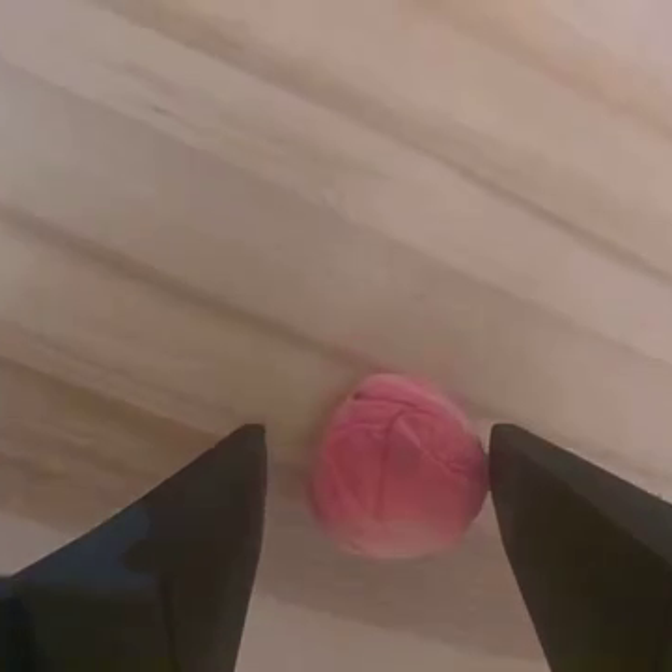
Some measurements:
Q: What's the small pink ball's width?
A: I'd put it at 3.3 cm.
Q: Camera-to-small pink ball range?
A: Close to 10.9 cm.
